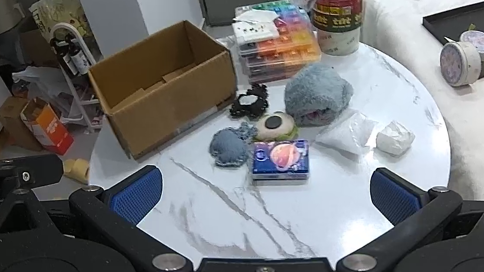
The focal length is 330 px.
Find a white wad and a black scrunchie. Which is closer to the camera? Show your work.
White wad: at (396, 139), depth ≈ 39.9 cm
Black scrunchie: at (250, 100), depth ≈ 50.7 cm
Depths: 39.9 < 50.7
Closer: white wad
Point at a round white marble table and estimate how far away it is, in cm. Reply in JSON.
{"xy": [300, 217], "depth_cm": 36.2}
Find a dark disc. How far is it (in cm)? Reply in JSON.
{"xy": [273, 121], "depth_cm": 44.7}
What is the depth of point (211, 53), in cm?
53.4
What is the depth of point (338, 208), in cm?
36.6
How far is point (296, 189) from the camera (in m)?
0.393
